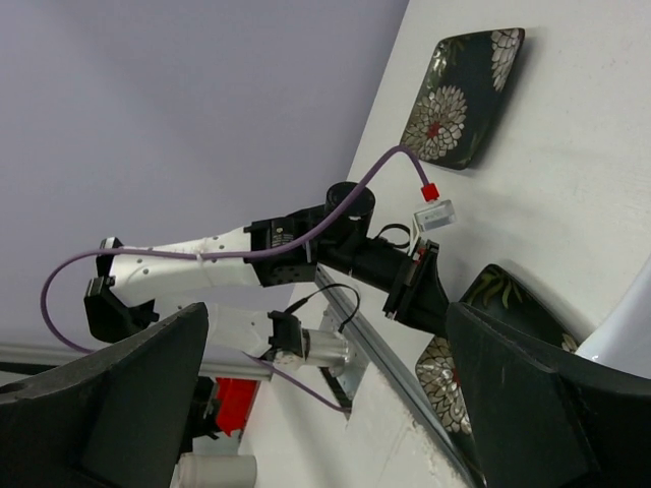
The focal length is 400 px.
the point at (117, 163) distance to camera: 782 mm
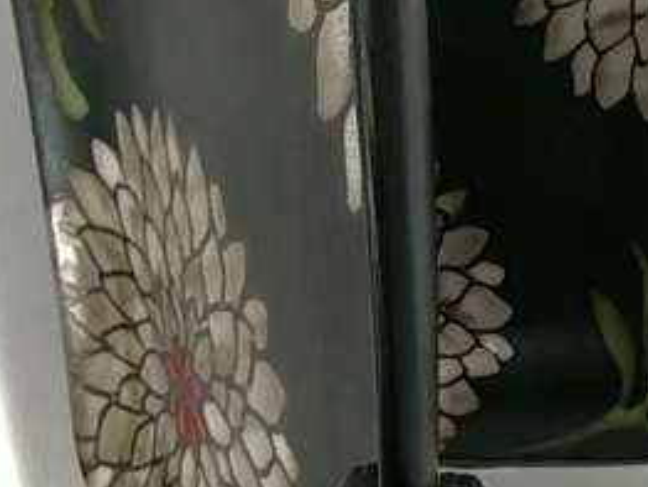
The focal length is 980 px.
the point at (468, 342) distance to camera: 332 mm
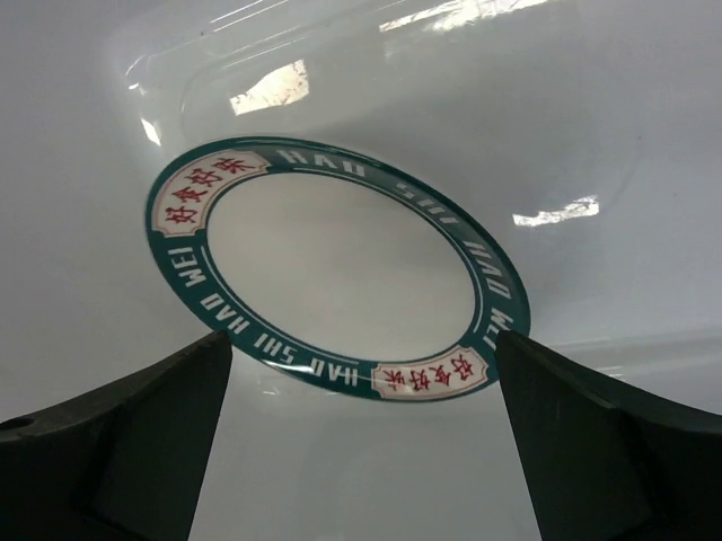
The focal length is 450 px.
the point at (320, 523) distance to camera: 245 mm
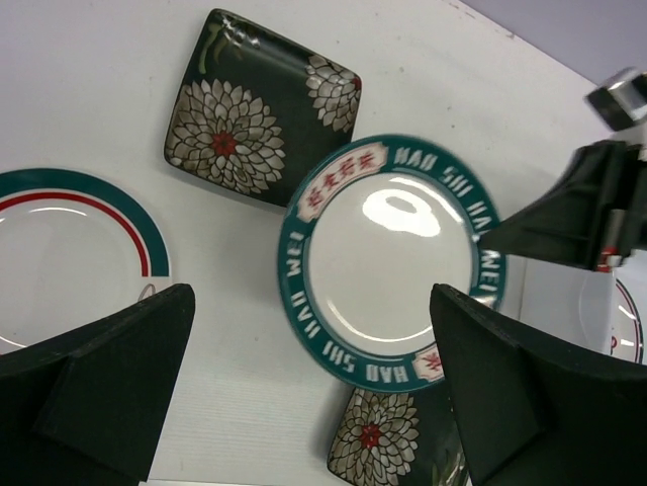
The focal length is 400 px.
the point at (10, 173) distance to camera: 337 mm
